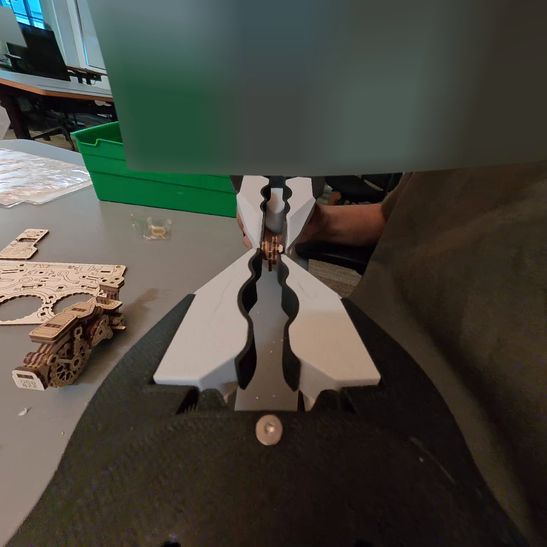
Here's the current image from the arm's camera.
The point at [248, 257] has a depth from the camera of 0.120 meters.
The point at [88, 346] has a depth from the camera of 0.181 meters.
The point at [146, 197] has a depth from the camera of 0.413 meters.
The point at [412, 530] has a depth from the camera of 0.038 meters.
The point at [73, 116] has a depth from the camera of 3.573 meters.
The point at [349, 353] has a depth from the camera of 0.071 meters.
